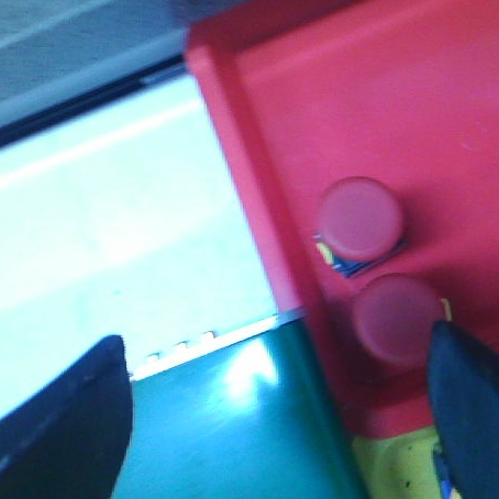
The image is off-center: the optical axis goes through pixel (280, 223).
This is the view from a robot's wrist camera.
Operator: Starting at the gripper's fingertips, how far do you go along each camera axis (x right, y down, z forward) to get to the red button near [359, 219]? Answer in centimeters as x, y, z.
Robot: (3.3, -3.4, 10.9)
